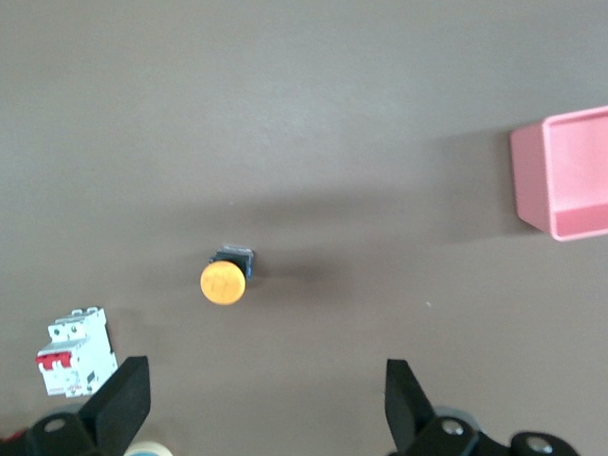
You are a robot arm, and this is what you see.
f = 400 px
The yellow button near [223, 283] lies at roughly 35.4 centimeters from the camera.
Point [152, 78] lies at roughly 39.6 centimeters from the camera.
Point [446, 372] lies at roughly 45.5 centimeters from the camera.
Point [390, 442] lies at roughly 46.9 centimeters from the camera.
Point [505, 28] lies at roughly 39.4 centimeters from the camera.
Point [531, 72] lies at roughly 40.1 centimeters from the camera.
